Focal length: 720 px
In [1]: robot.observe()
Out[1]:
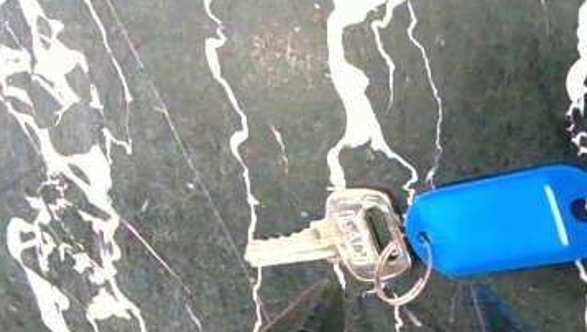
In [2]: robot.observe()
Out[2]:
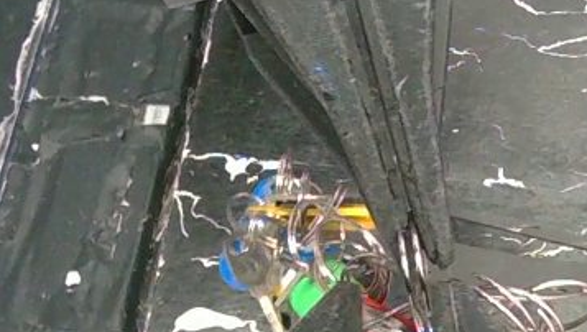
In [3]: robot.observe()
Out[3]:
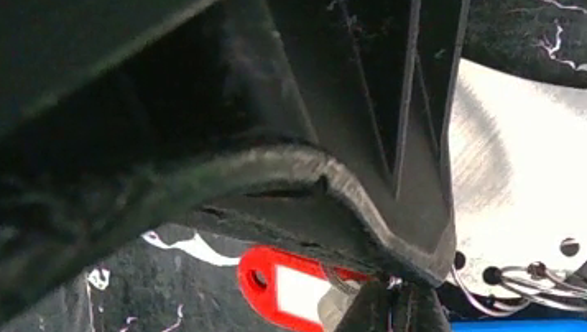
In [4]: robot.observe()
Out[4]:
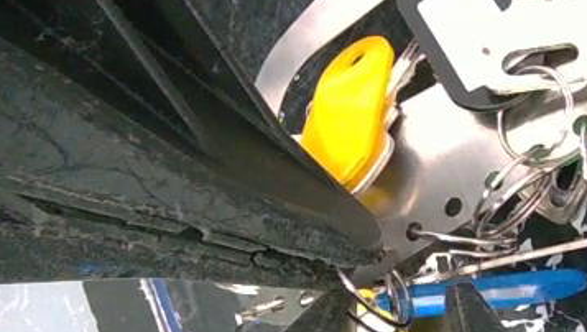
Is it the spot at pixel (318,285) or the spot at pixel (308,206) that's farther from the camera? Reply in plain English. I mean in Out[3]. The farther one is the spot at pixel (318,285).
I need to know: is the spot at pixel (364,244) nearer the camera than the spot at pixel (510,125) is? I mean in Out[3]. yes
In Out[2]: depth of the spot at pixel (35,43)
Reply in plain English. I'd estimate 33.7 centimeters.
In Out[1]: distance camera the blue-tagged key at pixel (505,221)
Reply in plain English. 14.5 centimeters or so.
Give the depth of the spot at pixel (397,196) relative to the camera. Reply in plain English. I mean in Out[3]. Roughly 10.8 centimeters from the viewpoint.
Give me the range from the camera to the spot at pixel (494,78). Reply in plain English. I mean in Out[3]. The depth is 14.9 centimeters.
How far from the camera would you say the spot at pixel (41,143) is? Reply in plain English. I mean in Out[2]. Looks like 32.1 centimeters.
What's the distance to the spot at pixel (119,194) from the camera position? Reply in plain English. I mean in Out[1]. It's about 22.6 centimeters away.
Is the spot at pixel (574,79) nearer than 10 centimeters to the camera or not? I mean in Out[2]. no
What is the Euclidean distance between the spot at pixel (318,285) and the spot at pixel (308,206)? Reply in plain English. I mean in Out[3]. Estimated: 9.3 centimeters.
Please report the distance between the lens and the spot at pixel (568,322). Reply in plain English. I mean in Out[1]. That's 15.4 centimeters.
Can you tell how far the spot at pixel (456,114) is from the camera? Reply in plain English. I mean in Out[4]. 14.4 centimeters.
